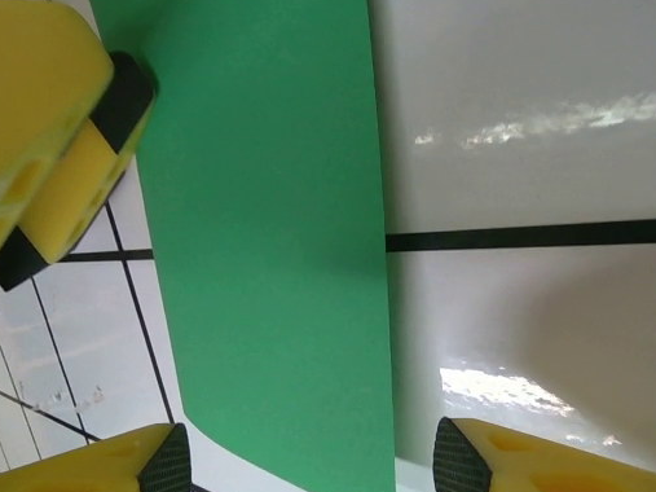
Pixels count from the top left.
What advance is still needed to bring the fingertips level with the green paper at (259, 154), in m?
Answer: 0.059 m
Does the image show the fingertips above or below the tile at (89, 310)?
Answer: Below
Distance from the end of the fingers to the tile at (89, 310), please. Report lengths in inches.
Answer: 6.5 in
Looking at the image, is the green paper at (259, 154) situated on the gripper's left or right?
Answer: Left
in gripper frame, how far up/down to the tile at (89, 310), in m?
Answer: Down 0.049 m
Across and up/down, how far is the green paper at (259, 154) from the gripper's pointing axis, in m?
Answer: Left 0.013 m / up 0.038 m
